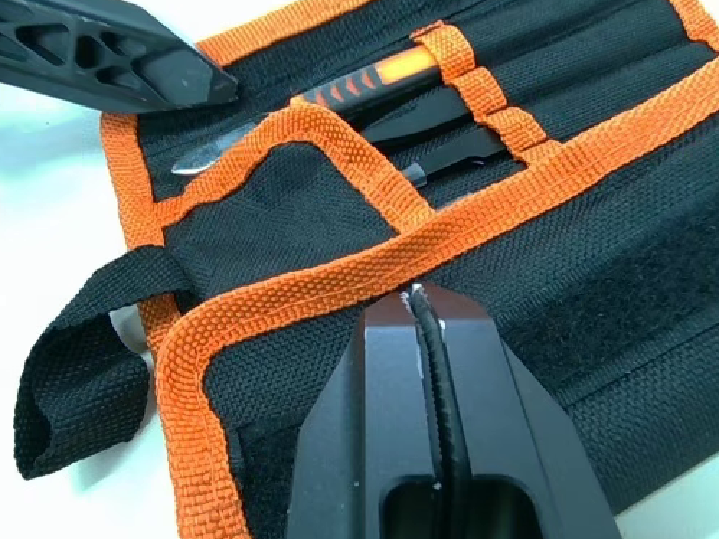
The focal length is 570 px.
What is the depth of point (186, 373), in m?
0.108
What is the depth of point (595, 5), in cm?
15.0
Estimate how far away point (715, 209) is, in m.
0.106
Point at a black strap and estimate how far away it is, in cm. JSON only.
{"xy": [77, 382], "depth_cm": 11.0}
